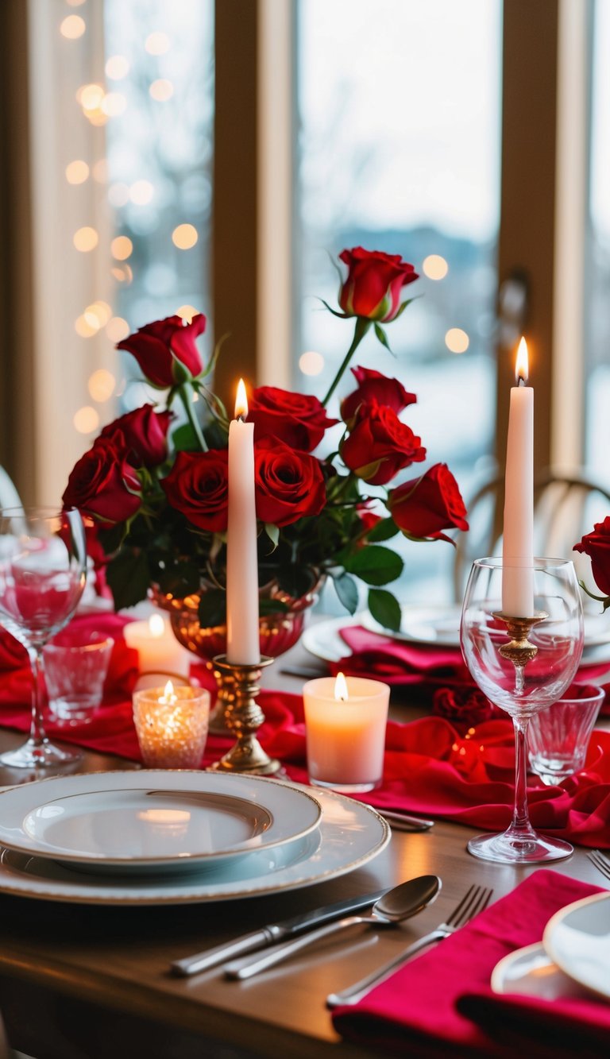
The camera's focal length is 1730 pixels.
Prompt: How far is the crystal wine glass at column 523, row 674 from me, looking through this camera in metres? No need to be exact. Number only.
Response: 1.16

Prompt: How far is the silver spoon at column 377, row 917 from me, looking through this camera in metres? No need to be exact. Number only.
Response: 1.03

Prompt: How far is the rose bouquet at column 292, row 480 from me, looking through this camera in metres? No need to be exact. Number only.
Response: 1.30

